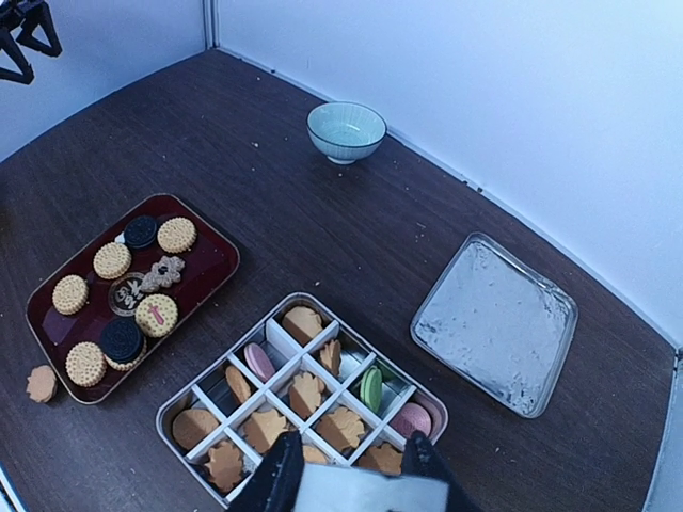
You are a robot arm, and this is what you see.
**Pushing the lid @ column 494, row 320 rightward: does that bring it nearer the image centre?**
no

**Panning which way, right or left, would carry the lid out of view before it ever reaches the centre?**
left

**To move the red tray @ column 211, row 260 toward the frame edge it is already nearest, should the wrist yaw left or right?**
right

